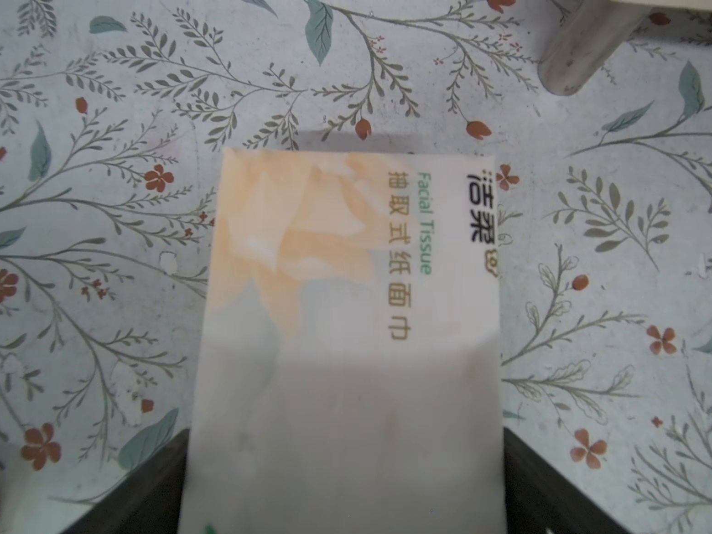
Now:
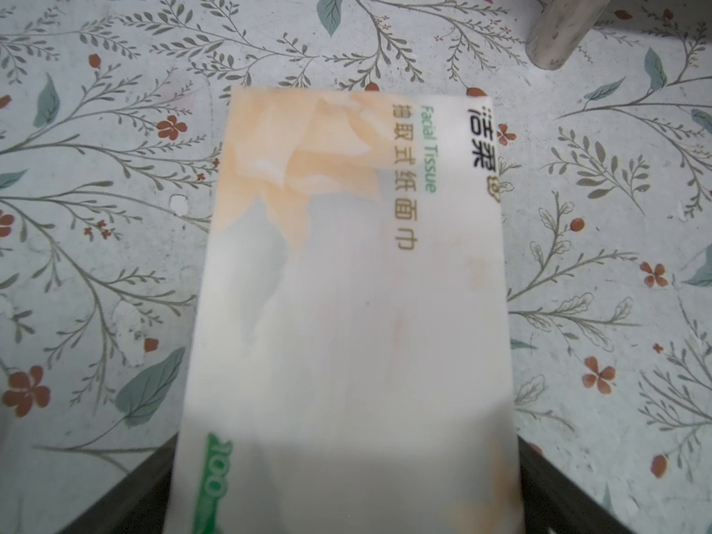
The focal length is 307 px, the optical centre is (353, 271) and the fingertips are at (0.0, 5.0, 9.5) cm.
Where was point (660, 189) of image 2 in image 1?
[680, 240]
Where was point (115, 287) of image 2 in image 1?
[112, 348]
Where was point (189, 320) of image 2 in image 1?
[181, 384]
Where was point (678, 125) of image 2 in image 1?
[711, 160]
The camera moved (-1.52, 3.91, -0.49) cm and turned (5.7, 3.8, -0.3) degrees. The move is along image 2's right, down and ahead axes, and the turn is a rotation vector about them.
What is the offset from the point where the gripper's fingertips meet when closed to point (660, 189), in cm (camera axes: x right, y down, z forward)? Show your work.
Same point in image 1: (680, 240)
Lens distortion: small
Without the rotation = (680, 240) rotated by (-5.7, -3.8, 0.3) degrees = (638, 273)
Parallax in y = 273 - 189 = 84 px
Pixels from centre = 273 - 271 = 2 px
Depth = (focal length * move down - pixels from centre * move ahead) / parallax = (307 * 3.91 - 2 * (-0.49)) / 84 = (1200.37 - (-0.98)) / 84 = 1201.35 / 84 = 14.3 cm
Right of the camera ≈ 14.4 cm
Down from the camera ≈ -3.6 cm
From the fingertips = (right, down, depth) - fingertips = (14.4, -3.6, 14.3) - (0.0, 5.0, 9.5) = (14.4, -8.6, 4.8) cm
Would closing now pinch that exact spot? no
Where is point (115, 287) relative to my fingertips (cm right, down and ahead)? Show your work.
Same point in image 1: (112, 348)
Lens distortion: small
Without the rotation = (112, 348) rotated by (-5.7, -3.8, 0.3) degrees = (68, 386)
Parallax in y = 386 - 287 = 99 px
Pixels from centre = 386 - 271 = 115 px
Depth = (focal length * move down - pixels from centre * move ahead) / parallax = (307 * 3.91 - 115 * (-0.49)) / 99 = (1200.37 - (-56.35)) / 99 = 1256.72 / 99 = 12.7 cm
Right of the camera = (x - centre x) * depth / focal length = (115 - 353) * 12.7 / 307 = -9.8 cm
Down from the camera = (y - centre y) * depth / focal length = (287 - 271) * 12.7 / 307 = 0.7 cm
From the fingertips = (right, down, depth) - fingertips = (-9.8, 0.7, 12.7) - (0.0, 5.0, 9.5) = (-9.8, -4.3, 3.2) cm
Would closing now pinch that exact spot? no
